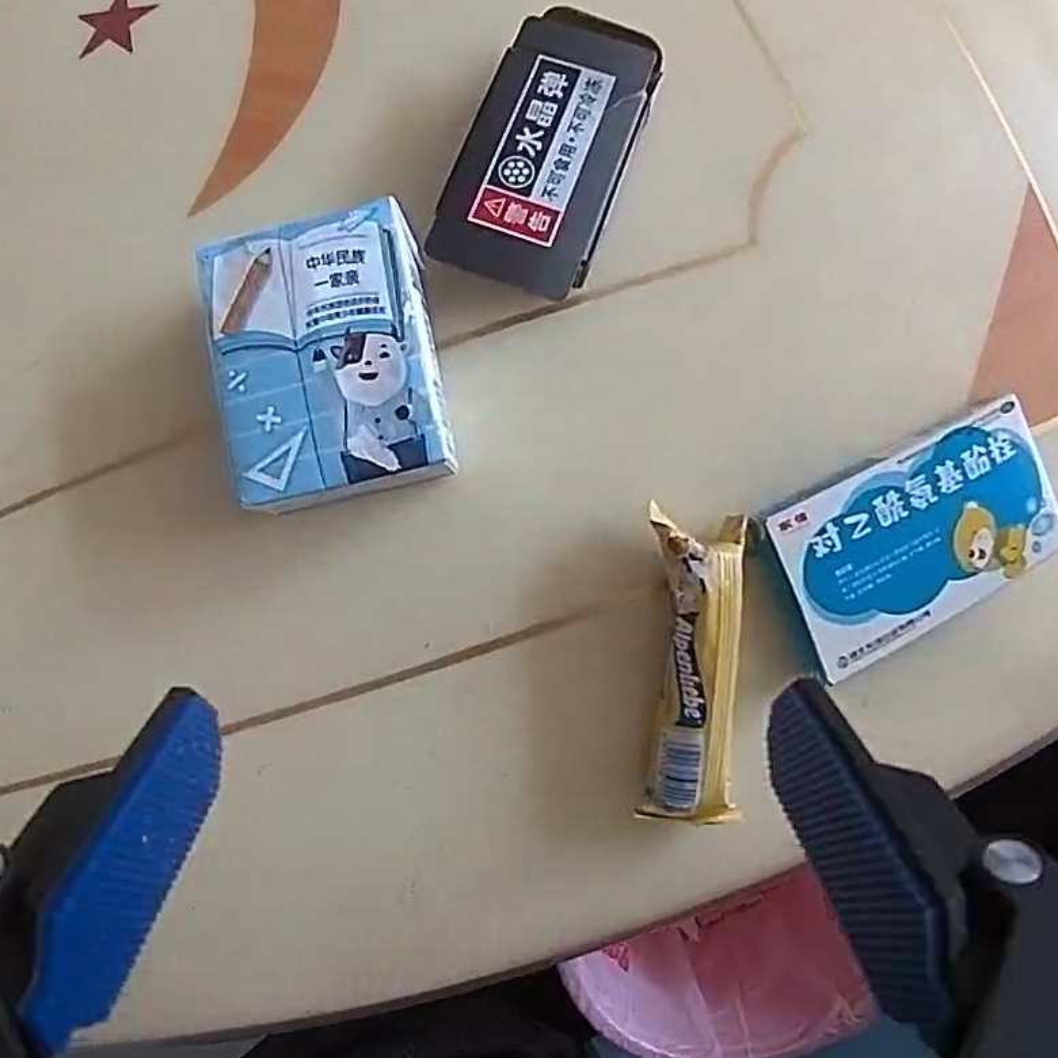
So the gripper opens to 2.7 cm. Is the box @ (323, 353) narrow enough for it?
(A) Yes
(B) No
B
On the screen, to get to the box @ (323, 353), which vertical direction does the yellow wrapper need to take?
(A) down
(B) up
B
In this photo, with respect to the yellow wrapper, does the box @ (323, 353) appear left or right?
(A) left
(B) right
A
